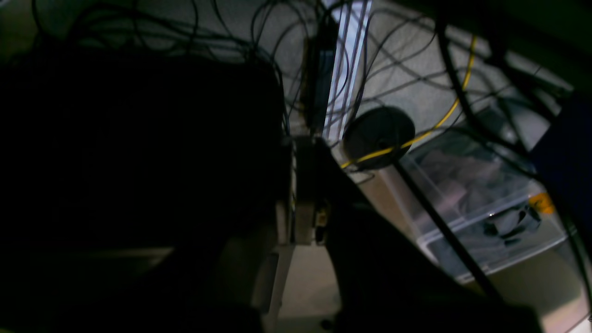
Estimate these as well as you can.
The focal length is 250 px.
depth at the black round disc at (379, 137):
0.712 m
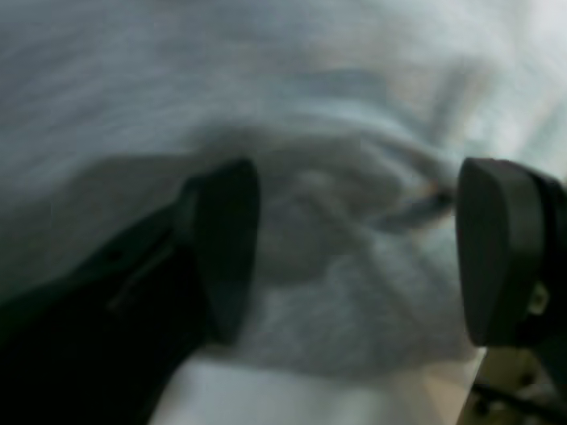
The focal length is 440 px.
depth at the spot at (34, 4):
0.105 m
